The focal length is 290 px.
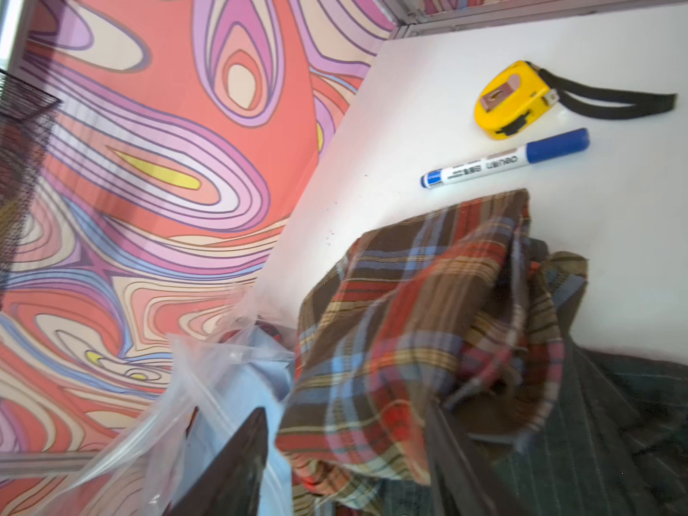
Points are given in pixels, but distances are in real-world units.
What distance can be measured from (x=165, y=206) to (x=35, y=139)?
0.194 m

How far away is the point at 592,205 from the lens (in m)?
0.199

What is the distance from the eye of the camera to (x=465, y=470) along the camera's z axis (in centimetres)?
6.6

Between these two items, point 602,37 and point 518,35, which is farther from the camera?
point 518,35

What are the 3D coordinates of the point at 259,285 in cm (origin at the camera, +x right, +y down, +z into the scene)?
(-18.6, 5.6, 64.7)

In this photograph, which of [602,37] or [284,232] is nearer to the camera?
[602,37]

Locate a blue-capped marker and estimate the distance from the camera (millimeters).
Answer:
(505, 158), 250 millimeters

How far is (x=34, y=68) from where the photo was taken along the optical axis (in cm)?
43.3

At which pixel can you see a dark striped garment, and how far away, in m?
[621,423], 0.144 m

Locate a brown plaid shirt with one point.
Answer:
[397, 334]

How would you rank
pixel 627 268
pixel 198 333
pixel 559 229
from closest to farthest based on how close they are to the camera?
pixel 627 268
pixel 559 229
pixel 198 333

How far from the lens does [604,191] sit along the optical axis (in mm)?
196

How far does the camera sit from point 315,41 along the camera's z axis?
1.741 feet

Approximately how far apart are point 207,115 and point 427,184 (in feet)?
1.422

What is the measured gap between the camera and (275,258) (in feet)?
2.051

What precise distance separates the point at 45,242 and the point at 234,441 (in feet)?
2.281

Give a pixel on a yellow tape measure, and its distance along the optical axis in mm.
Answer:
(514, 101), 250 mm

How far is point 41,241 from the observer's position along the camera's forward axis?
536 millimetres

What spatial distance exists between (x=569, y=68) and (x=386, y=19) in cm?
42.5

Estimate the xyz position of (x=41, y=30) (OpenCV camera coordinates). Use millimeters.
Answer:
(-427, -300, 418)

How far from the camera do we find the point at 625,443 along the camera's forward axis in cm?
13.6
